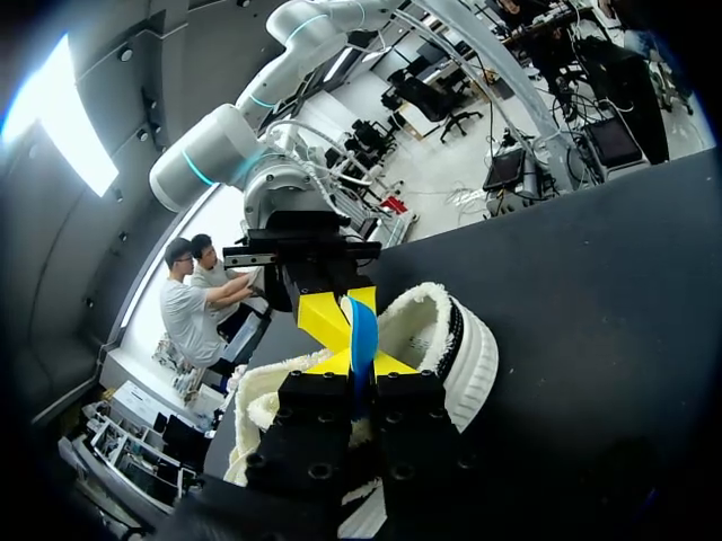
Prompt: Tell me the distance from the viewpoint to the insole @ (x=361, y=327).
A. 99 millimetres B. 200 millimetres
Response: A. 99 millimetres

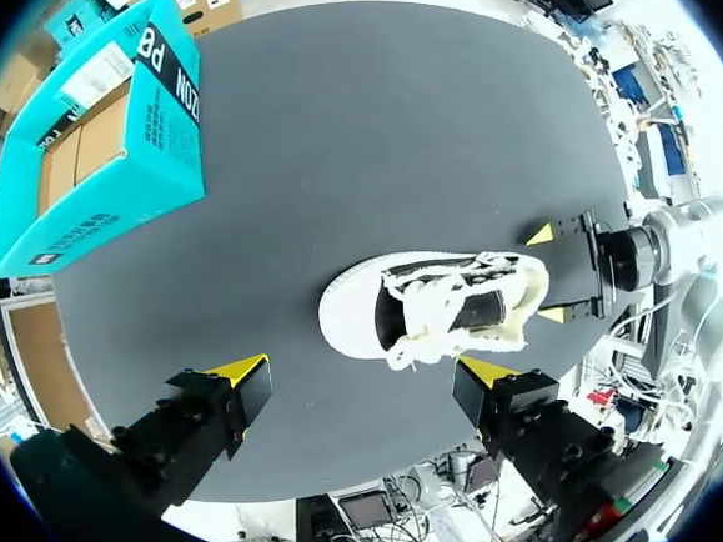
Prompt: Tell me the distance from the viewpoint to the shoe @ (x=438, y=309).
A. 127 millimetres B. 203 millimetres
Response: B. 203 millimetres

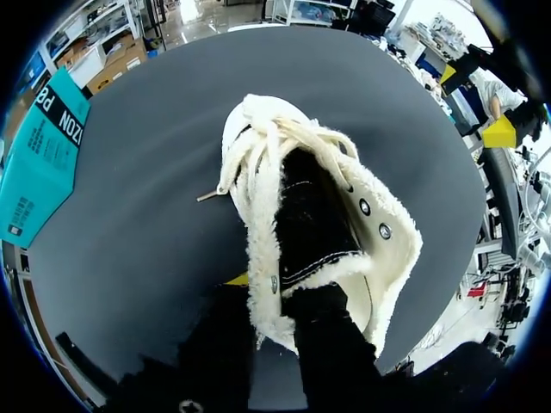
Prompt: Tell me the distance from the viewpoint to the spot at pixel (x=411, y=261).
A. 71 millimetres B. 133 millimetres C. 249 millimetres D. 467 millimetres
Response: A. 71 millimetres

